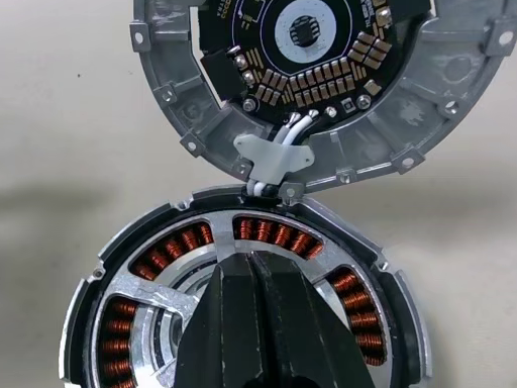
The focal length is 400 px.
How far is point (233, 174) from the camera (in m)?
0.123
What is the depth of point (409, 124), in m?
0.102
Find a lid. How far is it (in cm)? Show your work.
Position in the image: (381, 66)
Edges: (151, 88), (485, 88)
Size in pixels = 485 − 151 = 334 px
Real size ≈ 8.5 cm
Depth = focal length × real size / size in pixels = 400 × 8.5 / 334 = 10.2 cm
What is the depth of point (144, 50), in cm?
10.9
